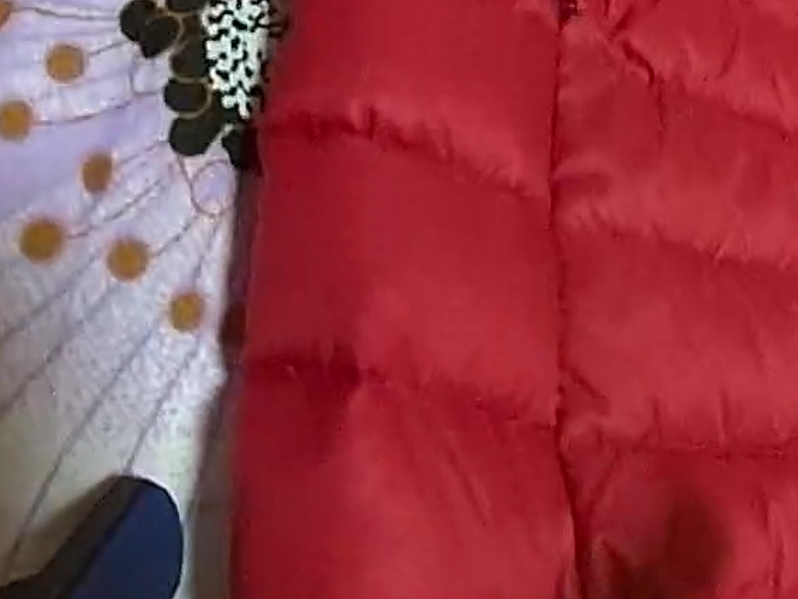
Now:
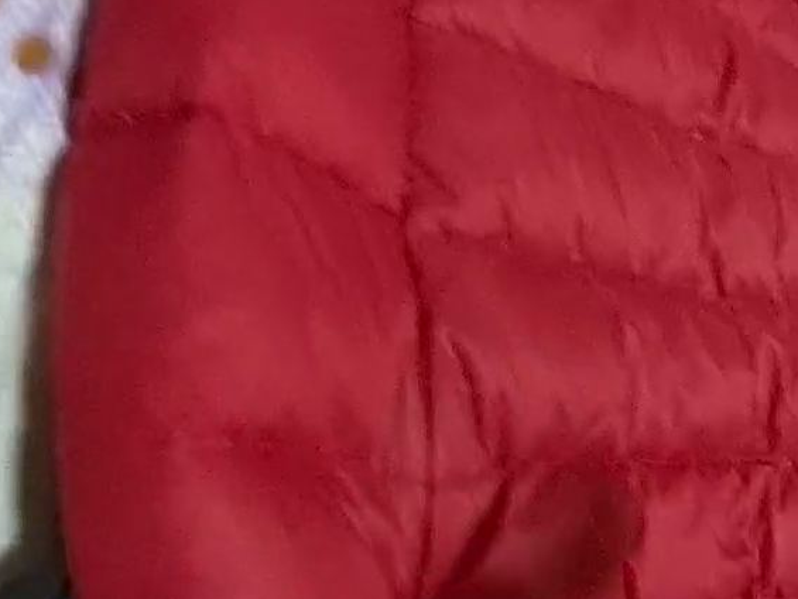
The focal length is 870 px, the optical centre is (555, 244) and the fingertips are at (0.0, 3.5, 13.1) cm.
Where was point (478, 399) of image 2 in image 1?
[631, 593]
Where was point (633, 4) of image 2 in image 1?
[767, 167]
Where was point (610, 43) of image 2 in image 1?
[748, 213]
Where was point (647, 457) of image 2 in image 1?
out of view
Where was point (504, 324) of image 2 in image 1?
[655, 518]
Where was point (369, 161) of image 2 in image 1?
[522, 386]
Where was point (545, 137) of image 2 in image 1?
[690, 326]
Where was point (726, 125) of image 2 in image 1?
out of view
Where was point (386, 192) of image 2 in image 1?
[540, 411]
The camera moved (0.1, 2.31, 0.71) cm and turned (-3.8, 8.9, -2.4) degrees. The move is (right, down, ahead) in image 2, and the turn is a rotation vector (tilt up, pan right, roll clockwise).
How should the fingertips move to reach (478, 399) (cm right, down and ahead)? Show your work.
Same point in image 1: (631, 593)
Lens distortion: too large to triangulate
Estimated depth ≈ 11.8 cm
Right of the camera = (x - centre x) × depth / focal length = (478 - 555) × 11.8 / 870 = -1.0 cm
Down from the camera = (y - centre y) × depth / focal length = (399 - 244) × 11.8 / 870 = 2.1 cm
Offset = (right, down, depth) - fingertips = (-1.0, 2.1, 11.8) - (0.0, 3.5, 13.1) = (-1.0, -1.4, -1.3) cm
Between the fingers? maybe
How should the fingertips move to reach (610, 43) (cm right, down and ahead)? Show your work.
Same point in image 1: (748, 213)
Lens distortion: small
Corrected for the turn = (748, 213) rotated by (3.8, -8.9, 2.4) degrees = (613, 161)
Parallax in y = 161 - 43 = 118 px
Pixels from centre = 161 - 244 = -83 px
Depth = (focal length × move down - pixels from centre × move ahead) / parallax = (870 × 2.31 - (-83) × 0.71) / 118 = (2009.7 - (-58.93)) / 118 = 2068.63 / 118 = 17.5 cm
Right of the camera = (x - centre x) × depth / focal length = (610 - 555) × 17.5 / 870 = 1.1 cm
Down from the camera = (y - centre y) × depth / focal length = (43 - 244) × 17.5 / 870 = -4.0 cm
Offset = (right, down, depth) - fingertips = (1.1, -4.0, 17.5) - (0.0, 3.5, 13.1) = (1.1, -7.5, 4.4) cm
Between the fingers? no
